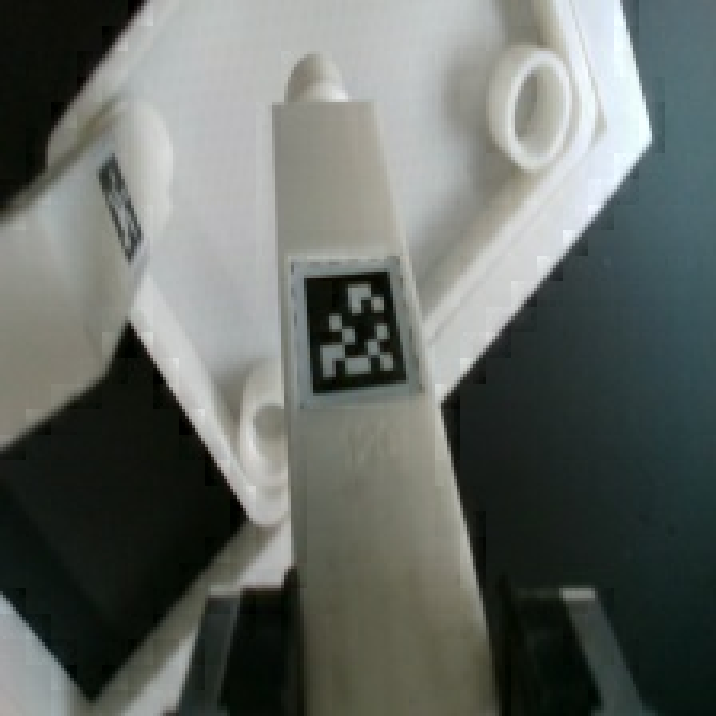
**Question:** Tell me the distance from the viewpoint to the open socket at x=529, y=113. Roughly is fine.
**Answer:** From the lens, the open socket at x=529, y=113 is about 27 centimetres away.

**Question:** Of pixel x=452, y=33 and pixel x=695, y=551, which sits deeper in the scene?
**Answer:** Between pixel x=452, y=33 and pixel x=695, y=551, the one lying at greater depth is pixel x=695, y=551.

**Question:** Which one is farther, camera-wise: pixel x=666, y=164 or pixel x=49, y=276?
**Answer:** For pixel x=666, y=164 versus pixel x=49, y=276, the deeper object is pixel x=666, y=164.

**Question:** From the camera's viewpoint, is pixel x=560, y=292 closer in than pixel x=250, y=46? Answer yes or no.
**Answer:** no

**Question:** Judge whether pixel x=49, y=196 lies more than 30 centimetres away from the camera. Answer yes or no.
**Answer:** no

